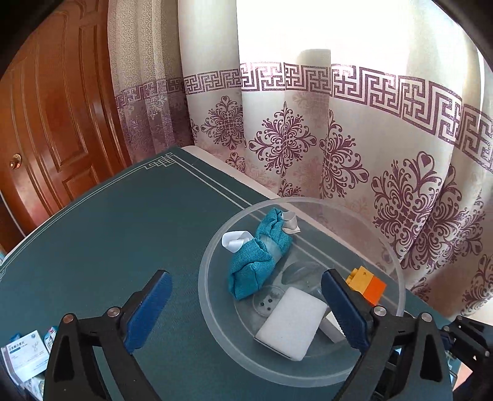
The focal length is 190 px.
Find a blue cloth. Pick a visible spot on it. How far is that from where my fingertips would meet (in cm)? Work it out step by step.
Where the fingertips would meet: pixel (247, 266), depth ≈ 13.1 cm
Blue cloth: pixel (252, 263), depth ≈ 16.1 cm
Ahead = object depth - fingertip depth = 16.1 - 13.1 = 3.0 cm
Right of the fingertips ≈ 0.4 cm
Down from the fingertips ≈ 0.6 cm
Straight-line distance = sqrt(ahead^2 + right^2 + down^2) = sqrt(3.0^2 + 0.4^2 + 0.6^2) = 3.1 cm
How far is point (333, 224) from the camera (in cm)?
25.1
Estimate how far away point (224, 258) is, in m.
0.20
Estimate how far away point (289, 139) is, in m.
0.33
